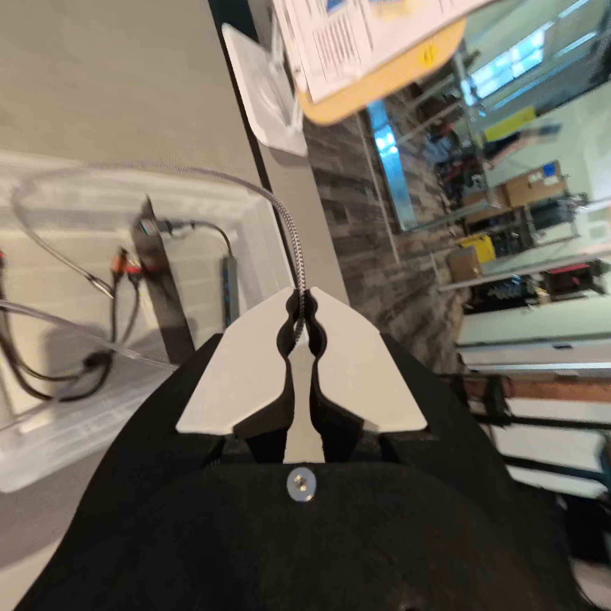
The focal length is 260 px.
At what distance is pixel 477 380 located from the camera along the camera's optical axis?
2310 mm

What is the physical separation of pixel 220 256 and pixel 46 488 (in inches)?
12.06

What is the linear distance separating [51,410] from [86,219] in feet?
0.61

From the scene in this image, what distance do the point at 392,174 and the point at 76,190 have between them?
3.36 metres

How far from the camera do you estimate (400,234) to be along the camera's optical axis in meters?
2.97

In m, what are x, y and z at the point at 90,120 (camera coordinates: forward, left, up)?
(0.301, 0.253, 0.217)

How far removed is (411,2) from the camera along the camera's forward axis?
1.105 ft

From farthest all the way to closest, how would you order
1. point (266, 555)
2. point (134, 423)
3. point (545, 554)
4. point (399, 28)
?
point (545, 554), point (399, 28), point (134, 423), point (266, 555)

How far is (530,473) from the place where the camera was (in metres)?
3.91

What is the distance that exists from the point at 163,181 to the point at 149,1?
1.229ft

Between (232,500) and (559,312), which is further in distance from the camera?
(559,312)

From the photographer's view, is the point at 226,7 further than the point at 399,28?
Yes

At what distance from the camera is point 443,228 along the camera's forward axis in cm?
455.6

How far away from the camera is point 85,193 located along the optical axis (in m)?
0.23

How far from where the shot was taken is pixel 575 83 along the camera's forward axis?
4.56 metres

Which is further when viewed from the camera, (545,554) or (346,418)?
(545,554)

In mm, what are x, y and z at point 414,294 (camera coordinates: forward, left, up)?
(2941, -1247, 126)

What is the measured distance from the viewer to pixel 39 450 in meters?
0.19

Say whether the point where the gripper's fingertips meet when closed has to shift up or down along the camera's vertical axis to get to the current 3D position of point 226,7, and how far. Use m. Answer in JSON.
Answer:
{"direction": "up", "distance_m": 0.575}

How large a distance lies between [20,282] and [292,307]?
285mm

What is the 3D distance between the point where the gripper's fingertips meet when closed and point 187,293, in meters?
0.26

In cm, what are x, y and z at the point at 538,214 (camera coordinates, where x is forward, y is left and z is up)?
(465.1, -422.9, 164.3)

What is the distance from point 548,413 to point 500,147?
4325mm

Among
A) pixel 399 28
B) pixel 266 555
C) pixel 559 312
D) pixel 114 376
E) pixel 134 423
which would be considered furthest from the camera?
pixel 559 312

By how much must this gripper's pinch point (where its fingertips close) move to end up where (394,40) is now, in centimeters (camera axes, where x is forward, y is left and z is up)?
(20.6, -12.3, 35.6)

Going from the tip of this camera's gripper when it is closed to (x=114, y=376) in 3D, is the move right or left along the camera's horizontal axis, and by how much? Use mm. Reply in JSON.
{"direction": "left", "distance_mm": 202}

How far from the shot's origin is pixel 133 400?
27.6cm
